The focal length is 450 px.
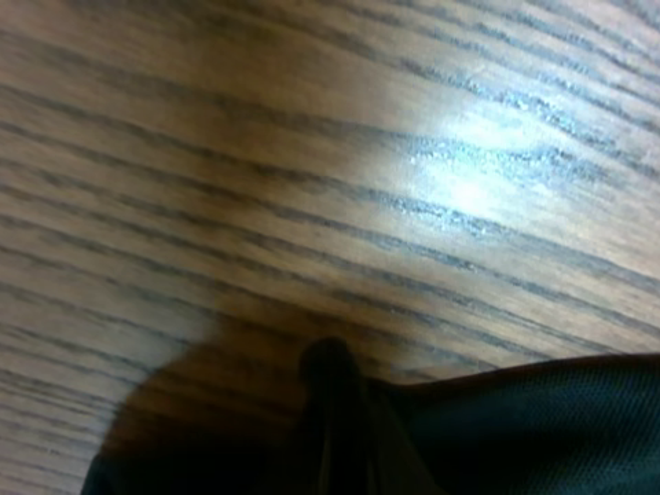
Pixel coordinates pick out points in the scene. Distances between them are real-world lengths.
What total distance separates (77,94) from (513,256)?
0.09m

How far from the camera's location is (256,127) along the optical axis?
84mm

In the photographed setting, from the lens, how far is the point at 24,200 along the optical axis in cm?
9.0

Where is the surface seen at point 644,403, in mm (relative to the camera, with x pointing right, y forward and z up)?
(70, 96, -35)

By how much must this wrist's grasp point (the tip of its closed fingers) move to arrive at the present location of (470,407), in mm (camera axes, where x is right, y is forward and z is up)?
(28, 3, -2)

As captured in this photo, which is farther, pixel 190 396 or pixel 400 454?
pixel 190 396

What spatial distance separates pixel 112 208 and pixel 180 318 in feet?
0.09

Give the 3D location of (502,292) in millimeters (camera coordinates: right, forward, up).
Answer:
(36, 92, -9)

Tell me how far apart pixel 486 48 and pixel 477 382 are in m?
0.07

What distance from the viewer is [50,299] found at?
0.312ft

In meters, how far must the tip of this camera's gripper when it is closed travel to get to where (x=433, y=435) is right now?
0.02

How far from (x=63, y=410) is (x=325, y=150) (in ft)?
0.27

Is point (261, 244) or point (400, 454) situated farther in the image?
point (261, 244)

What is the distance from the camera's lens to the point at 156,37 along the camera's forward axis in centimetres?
8.1

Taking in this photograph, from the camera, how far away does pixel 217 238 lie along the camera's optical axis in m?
0.09

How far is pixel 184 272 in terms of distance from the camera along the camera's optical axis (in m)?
0.09

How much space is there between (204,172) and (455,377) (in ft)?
0.23

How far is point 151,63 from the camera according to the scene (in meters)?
0.08

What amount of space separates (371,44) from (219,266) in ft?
0.17

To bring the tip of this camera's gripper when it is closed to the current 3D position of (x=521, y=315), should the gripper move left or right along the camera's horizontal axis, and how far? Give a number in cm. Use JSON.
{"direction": "right", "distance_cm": 3.8}

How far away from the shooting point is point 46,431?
104 millimetres

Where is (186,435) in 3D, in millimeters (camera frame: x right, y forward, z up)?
(-33, 103, -43)

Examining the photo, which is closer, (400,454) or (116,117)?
(400,454)

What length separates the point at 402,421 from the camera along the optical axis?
0.10m
